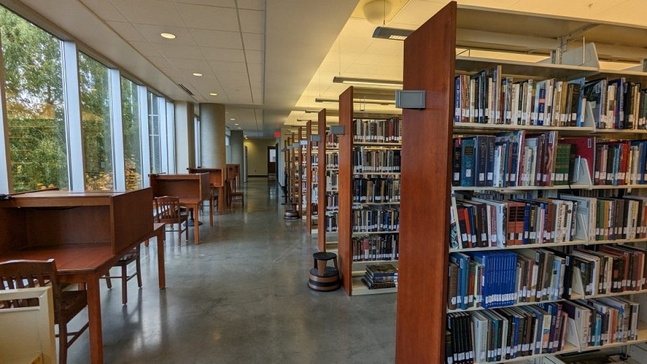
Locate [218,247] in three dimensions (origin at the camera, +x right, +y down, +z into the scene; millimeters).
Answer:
(-1837, 1152, 5160)

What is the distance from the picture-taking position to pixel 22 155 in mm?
3080

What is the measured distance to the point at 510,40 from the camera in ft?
7.39

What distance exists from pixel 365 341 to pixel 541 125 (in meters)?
2.15

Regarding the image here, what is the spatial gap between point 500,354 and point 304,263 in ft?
9.45

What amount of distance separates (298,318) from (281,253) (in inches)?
79.4

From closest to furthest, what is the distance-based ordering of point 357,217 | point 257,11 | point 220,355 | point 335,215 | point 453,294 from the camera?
point 453,294, point 220,355, point 257,11, point 357,217, point 335,215

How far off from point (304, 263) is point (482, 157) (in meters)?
3.23

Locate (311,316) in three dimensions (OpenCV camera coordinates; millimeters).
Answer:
(-122, 1360, 2971)

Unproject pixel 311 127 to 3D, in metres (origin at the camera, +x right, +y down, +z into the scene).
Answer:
(-0.27, -1.19, 6.44)

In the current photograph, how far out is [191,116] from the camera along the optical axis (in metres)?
8.46

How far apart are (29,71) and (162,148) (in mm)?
4529

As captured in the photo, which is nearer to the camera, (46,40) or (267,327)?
(267,327)

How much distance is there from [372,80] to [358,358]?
4148 mm

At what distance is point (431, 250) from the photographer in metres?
1.77

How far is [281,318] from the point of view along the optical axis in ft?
9.59

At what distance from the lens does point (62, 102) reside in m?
3.81

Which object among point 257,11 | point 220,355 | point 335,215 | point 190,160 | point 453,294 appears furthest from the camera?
point 190,160

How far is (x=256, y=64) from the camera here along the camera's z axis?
4781 mm

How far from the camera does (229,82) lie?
5910 mm

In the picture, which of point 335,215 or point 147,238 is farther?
point 335,215

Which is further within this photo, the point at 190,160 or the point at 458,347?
the point at 190,160

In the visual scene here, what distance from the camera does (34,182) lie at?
3258 mm
